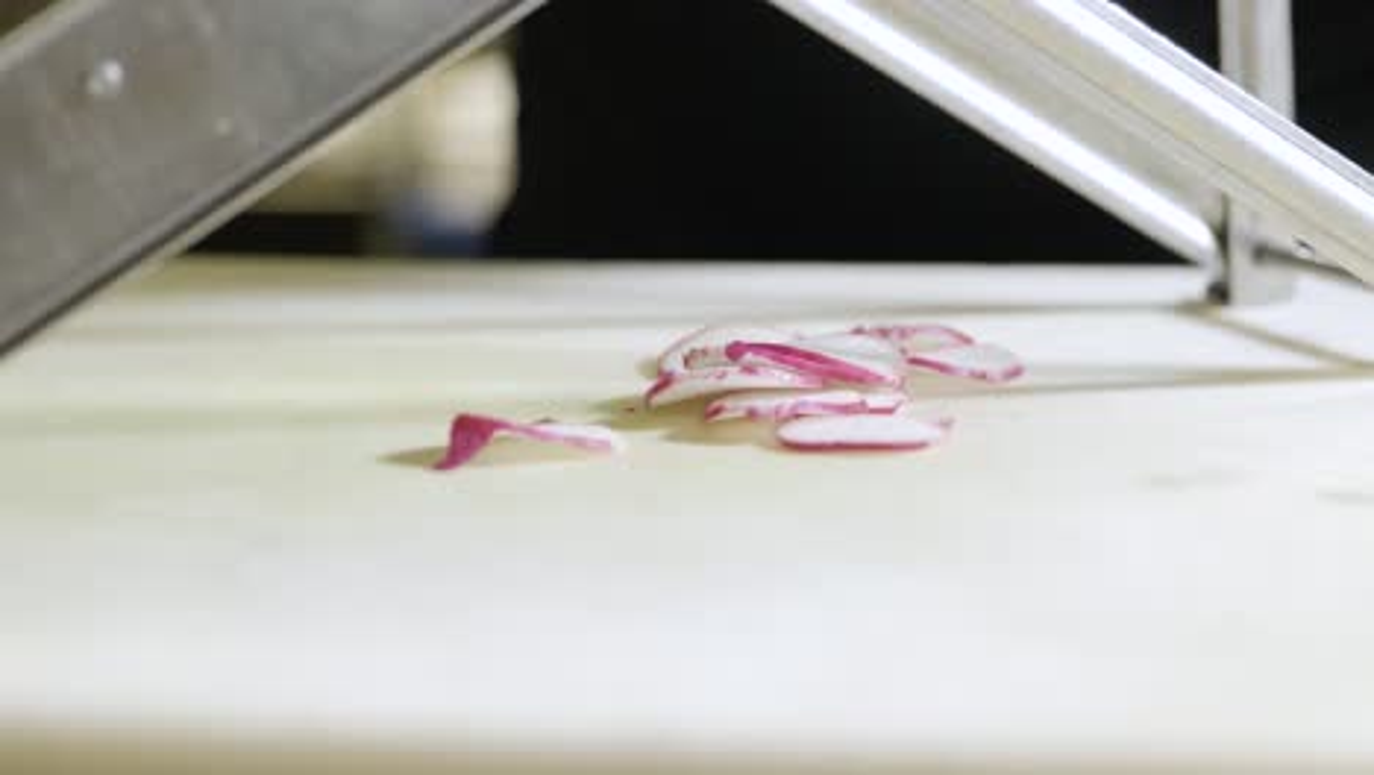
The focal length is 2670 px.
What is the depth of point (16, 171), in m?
0.312
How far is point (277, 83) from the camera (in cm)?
31.5
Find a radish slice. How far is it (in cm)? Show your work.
Location: (800, 403)
Edge pixels: (706, 409), (905, 400)
Span in pixels = √((905 - 706)² + (409 - 400)²) = 199 px
True span ≈ 3.2 cm
Depth = focal length · true span / span in pixels = 2670 · 3.2 / 199 = 42.9 cm
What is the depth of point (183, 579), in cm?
35.5
